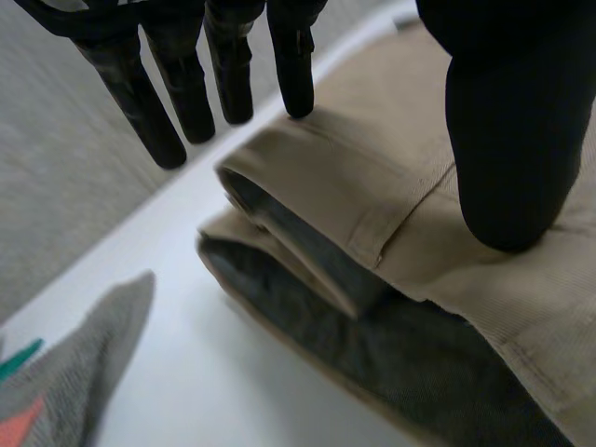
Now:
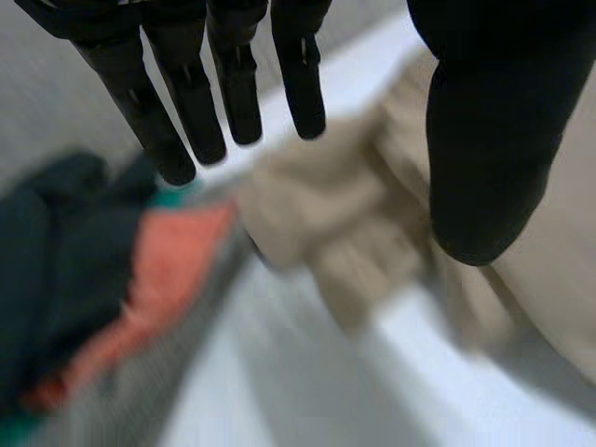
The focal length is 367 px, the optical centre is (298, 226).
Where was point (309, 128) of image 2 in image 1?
moved
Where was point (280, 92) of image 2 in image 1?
[153, 201]
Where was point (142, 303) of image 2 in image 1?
out of view
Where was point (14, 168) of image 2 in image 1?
out of view
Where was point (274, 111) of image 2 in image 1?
[143, 227]
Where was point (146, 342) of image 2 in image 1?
out of view
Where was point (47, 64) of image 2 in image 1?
out of view
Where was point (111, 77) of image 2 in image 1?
on the gripper
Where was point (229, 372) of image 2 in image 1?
out of view
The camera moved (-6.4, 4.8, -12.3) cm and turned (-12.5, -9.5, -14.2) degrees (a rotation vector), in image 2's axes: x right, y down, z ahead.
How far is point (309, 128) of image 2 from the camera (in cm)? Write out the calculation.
Same point in image 1: it moved, so can't triangulate
Depth ≈ 15.6 cm
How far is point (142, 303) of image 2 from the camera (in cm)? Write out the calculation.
Same point in image 1: out of view, so can't triangulate
Depth ≈ 29.4 cm
